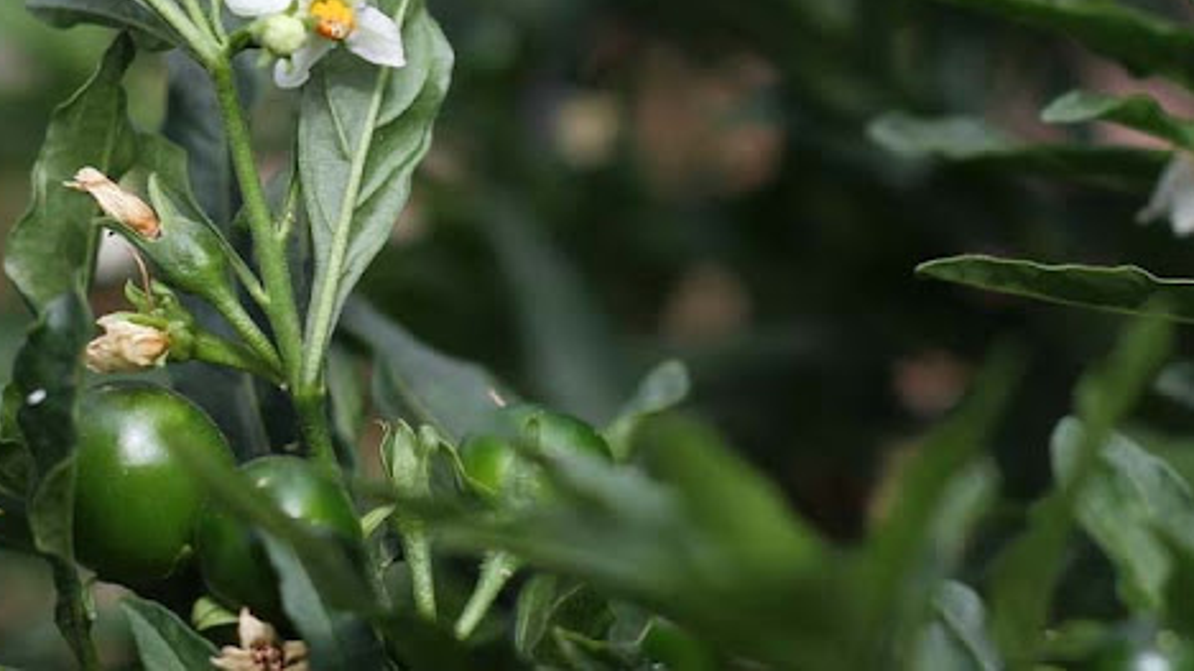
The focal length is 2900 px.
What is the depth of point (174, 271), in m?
0.236
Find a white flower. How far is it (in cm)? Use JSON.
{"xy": [327, 1], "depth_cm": 24.3}
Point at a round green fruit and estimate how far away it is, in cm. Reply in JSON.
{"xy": [139, 480], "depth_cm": 23.0}
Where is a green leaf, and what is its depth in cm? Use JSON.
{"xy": [373, 108], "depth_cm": 24.7}
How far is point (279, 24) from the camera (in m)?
0.240
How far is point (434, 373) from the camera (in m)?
0.273
